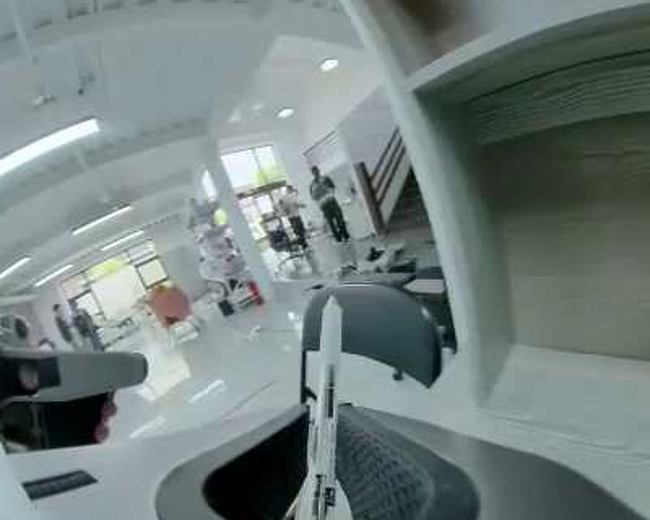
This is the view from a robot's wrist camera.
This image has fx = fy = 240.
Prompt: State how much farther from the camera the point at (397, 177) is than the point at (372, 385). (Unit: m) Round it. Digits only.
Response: 3.2

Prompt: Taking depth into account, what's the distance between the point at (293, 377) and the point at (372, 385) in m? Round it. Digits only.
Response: 0.7

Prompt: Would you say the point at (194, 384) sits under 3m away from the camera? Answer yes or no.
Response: yes

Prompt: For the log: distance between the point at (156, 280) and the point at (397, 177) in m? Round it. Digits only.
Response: 5.3

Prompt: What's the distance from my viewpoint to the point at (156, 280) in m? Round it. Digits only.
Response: 4.5

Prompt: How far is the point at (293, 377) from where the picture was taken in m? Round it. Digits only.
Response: 1.7

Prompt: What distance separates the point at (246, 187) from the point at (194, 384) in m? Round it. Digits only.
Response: 3.3

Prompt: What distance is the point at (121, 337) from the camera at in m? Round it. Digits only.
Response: 4.0

